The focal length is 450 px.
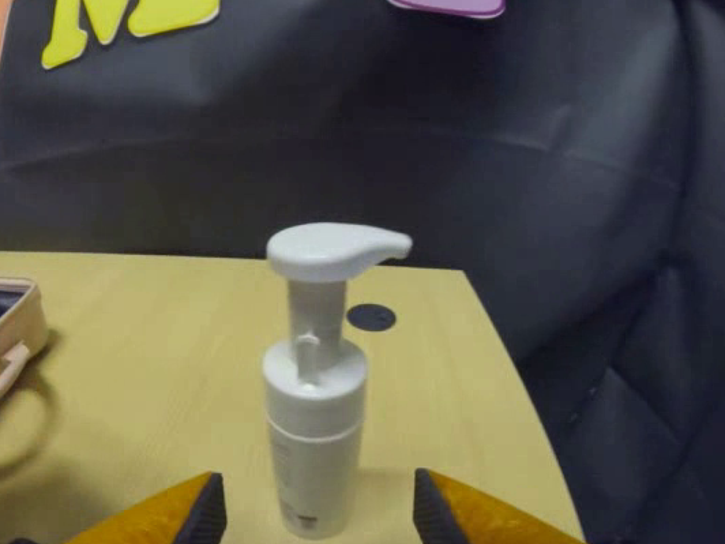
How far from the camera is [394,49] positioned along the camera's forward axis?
0.56m

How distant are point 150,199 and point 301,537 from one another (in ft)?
2.07

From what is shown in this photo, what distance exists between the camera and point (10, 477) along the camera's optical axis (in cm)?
24.3

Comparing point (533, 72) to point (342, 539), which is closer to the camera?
point (342, 539)

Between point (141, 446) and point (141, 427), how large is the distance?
25 mm

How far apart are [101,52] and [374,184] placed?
0.51 m

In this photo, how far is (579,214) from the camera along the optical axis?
65.6cm

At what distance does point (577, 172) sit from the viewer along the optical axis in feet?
2.05

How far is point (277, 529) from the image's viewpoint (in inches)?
9.74

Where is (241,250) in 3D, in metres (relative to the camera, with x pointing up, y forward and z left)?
(0.044, 0.712, 0.194)

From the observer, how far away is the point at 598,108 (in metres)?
0.58

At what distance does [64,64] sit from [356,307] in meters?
0.66

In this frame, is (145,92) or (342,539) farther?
(145,92)

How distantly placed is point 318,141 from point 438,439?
0.48m

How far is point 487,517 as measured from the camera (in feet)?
0.35

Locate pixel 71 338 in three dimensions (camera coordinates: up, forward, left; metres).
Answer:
(-0.081, 0.446, 0.344)

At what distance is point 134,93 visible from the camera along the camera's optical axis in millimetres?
590

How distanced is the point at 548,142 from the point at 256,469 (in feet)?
2.02

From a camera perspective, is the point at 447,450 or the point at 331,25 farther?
the point at 331,25

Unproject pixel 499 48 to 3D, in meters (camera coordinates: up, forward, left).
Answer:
(0.366, 0.550, -0.202)

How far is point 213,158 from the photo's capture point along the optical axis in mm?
640
